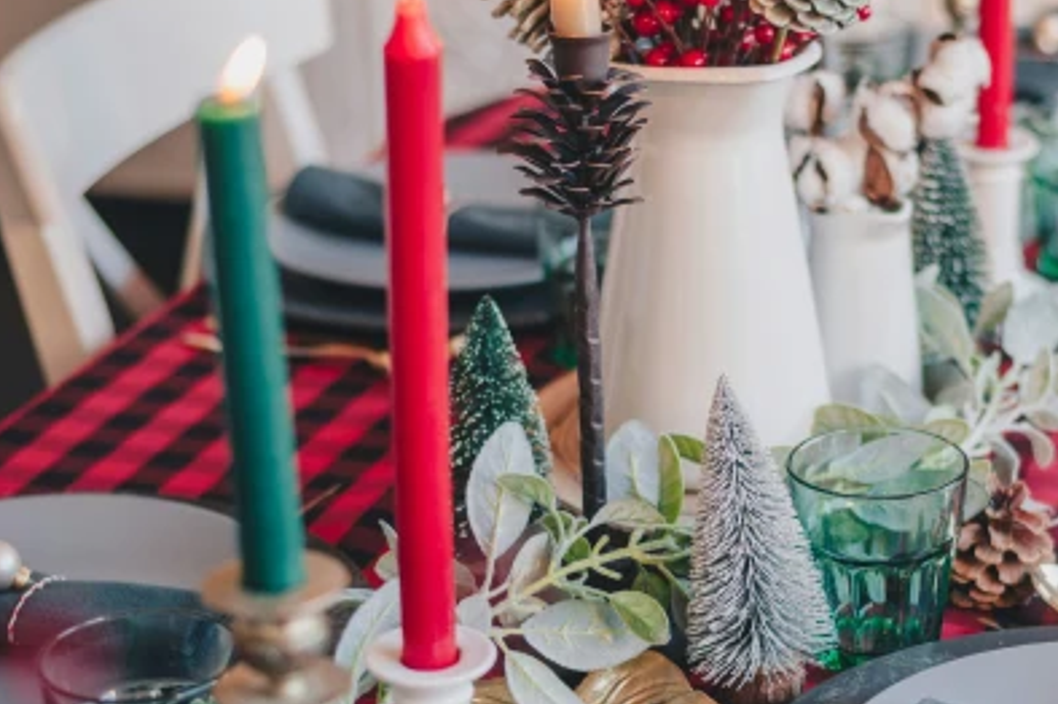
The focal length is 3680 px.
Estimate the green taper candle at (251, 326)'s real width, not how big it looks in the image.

0.02 m or so.

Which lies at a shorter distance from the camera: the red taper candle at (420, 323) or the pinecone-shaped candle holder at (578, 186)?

The red taper candle is closest.

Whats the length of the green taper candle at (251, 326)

Roughly 0.19 m.

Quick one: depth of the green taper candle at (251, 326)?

About 1.31 m.

